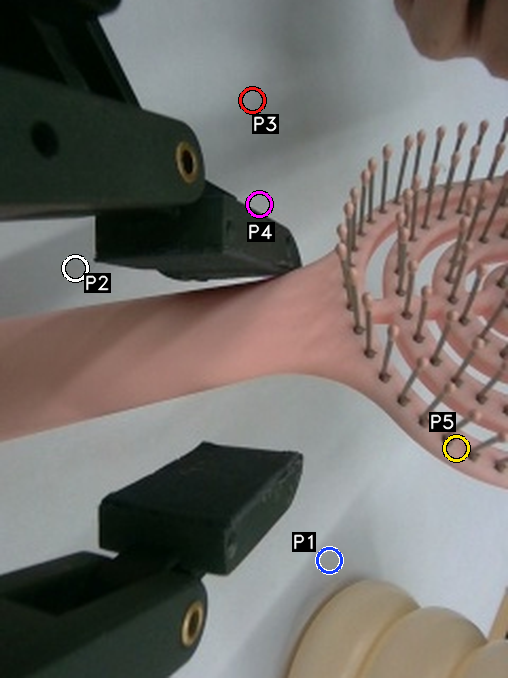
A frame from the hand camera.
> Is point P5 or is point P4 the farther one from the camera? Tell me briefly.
Point P4, I'd say.
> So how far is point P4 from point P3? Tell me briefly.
0.043m or so.
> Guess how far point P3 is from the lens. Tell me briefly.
0.192m from the camera.
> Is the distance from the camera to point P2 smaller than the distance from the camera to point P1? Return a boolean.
True
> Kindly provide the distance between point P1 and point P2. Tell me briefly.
About 0.187m apart.
